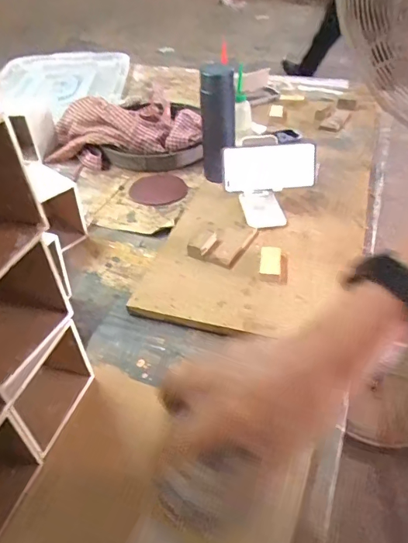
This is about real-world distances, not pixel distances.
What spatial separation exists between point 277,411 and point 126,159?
801 millimetres

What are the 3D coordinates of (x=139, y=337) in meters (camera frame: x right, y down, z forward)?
(-0.090, 0.092, 0.603)

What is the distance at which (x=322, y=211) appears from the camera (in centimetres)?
80.4

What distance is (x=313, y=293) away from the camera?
0.64 metres

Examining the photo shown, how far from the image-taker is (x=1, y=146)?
0.35 m

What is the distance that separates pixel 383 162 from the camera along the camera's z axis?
930mm

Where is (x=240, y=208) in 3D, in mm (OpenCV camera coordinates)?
(65, -114, 783)

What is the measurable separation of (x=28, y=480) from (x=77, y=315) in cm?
24.4

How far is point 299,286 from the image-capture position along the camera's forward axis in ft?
2.15

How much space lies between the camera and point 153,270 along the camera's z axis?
687 mm

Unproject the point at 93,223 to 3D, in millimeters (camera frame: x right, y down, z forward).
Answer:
(-206, -90, 810)

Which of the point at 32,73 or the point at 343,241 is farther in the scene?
the point at 32,73

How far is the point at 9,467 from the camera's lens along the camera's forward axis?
452 mm

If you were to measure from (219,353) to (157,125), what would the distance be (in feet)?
1.96

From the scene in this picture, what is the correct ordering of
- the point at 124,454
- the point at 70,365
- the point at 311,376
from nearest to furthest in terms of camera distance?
the point at 311,376 < the point at 124,454 < the point at 70,365

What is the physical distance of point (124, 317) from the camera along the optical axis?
637 mm

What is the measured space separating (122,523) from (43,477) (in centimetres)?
9.7

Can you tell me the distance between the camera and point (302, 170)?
0.76 meters

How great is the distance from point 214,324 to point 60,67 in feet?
4.42

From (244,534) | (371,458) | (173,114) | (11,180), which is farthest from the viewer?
(371,458)

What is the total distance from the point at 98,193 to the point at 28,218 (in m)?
0.51

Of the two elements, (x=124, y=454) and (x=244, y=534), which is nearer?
(x=244, y=534)

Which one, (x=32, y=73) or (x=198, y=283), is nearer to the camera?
(x=198, y=283)
